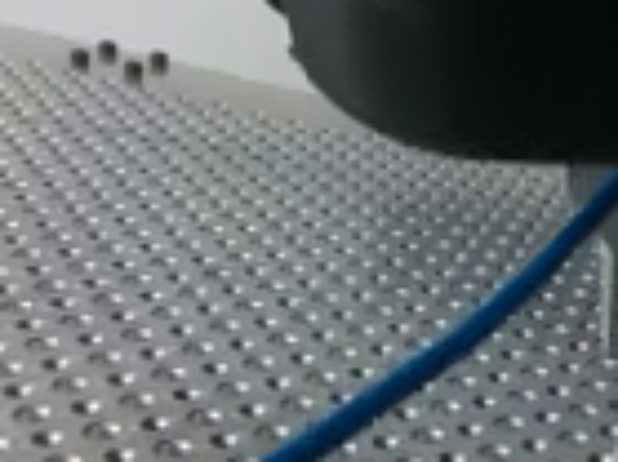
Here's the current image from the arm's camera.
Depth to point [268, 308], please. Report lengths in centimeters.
Approximately 46.7 centimeters
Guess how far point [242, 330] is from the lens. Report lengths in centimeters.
Approximately 44.7 centimeters
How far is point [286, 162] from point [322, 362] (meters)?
Approximately 0.210 meters
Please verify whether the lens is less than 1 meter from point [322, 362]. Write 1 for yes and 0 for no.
1
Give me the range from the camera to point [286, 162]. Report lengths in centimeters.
Approximately 62.7 centimeters
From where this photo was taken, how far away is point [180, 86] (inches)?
Approximately 28.8 inches
